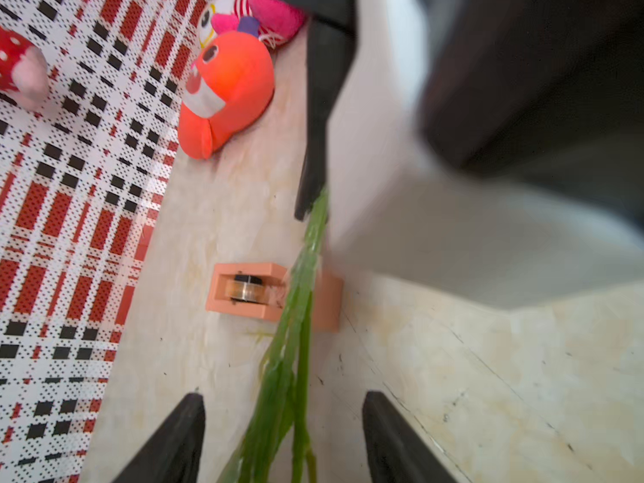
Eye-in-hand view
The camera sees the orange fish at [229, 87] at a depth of 33 centimeters.
